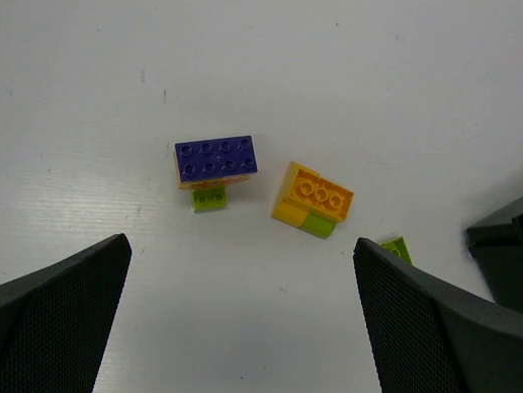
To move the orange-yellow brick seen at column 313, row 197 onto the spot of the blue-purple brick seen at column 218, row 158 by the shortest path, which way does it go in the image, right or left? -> left
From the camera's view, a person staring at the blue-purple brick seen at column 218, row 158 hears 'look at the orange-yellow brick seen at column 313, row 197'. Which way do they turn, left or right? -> right
